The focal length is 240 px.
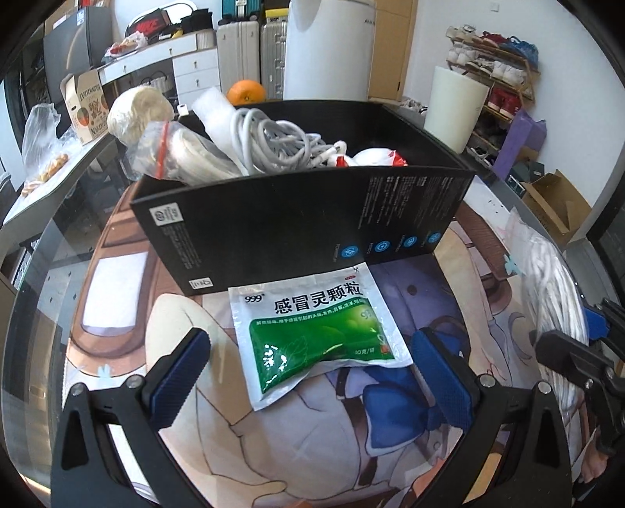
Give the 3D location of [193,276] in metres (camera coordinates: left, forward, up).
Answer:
(0.064, 0.118, -0.009)

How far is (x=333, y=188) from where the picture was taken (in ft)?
0.32

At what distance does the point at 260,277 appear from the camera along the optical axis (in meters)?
0.13

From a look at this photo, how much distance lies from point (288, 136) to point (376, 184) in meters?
0.06

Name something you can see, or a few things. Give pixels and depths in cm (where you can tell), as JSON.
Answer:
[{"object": "green-and-white medicine sachet", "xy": [312, 332], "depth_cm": 11.3}, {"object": "white cable", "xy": [281, 145]}, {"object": "black box", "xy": [304, 219], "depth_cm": 10.8}, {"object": "cream yarn ball", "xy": [139, 113], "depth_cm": 25.3}]

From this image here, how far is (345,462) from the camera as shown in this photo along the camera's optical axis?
83 millimetres

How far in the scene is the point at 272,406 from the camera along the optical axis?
100mm

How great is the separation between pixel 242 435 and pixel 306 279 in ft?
0.31

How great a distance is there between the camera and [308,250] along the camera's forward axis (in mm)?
127

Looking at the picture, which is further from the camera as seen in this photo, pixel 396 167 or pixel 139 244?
pixel 139 244

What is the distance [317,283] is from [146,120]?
0.38 m

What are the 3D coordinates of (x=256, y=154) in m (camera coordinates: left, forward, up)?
(0.022, 0.088, 0.042)

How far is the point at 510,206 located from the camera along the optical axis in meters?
0.23

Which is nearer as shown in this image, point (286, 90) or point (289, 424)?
point (289, 424)

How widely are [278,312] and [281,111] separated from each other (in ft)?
0.50

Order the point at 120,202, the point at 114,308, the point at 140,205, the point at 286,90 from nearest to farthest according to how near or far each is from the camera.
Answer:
the point at 140,205 → the point at 114,308 → the point at 120,202 → the point at 286,90

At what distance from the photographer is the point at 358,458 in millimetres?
84

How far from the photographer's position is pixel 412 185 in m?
0.11
